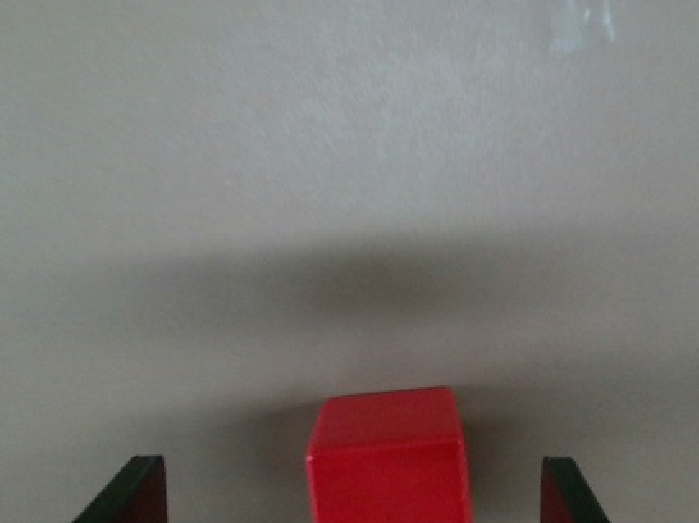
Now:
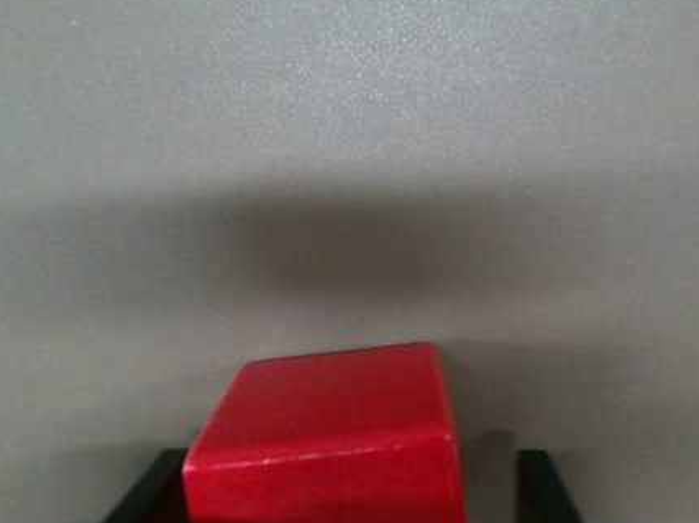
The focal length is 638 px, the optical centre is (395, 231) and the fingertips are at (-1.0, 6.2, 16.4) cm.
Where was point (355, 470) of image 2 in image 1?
[402, 460]
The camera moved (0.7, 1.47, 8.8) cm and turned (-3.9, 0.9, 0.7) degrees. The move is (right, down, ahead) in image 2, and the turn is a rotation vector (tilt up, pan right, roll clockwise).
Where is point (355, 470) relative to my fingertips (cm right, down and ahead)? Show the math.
Same point in image 1: (402, 460)
Lens distortion: small
Corrected for the turn = (402, 460) rotated by (3.9, -0.9, -0.7) degrees = (394, 412)
Shift in y = 412 - 470 = -58 px
Pixels from centre = 412 - 231 = 181 px
Depth = (focal length · move down - pixels from centre · move ahead) / shift = (638 · 1.47 - 181 · 8.8) / (-58) = (937.86 - 1592.8) / (-58) = -654.94 / (-58) = 11.3 cm
Right of the camera = (x - centre x) · depth / focal length = (355 - 395) · 11.3 / 638 = -0.7 cm
Down from the camera = (y - centre y) · depth / focal length = (470 - 231) · 11.3 / 638 = 4.2 cm
From the fingertips = (right, down, depth) - fingertips = (-0.7, 4.2, 11.3) - (-1.0, 6.2, 16.4) = (0.3, -2.0, -5.1) cm
If I closed now, would that point be between the fingertips? no
